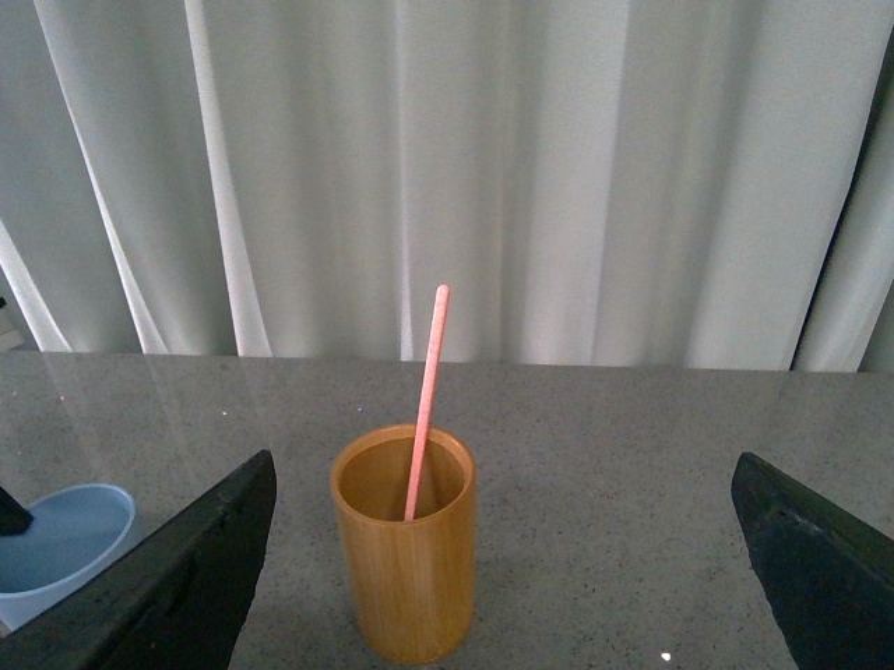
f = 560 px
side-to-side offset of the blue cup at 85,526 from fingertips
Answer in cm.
left 23.5 centimetres

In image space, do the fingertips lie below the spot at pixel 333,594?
no

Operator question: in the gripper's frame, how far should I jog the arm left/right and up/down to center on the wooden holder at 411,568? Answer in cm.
left 2.8 centimetres; down 18.5 centimetres

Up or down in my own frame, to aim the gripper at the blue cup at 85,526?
down

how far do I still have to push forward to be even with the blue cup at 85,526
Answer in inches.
6.4 inches

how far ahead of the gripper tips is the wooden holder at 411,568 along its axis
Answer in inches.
4.8 inches

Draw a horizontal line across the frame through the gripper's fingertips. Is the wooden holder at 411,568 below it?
yes

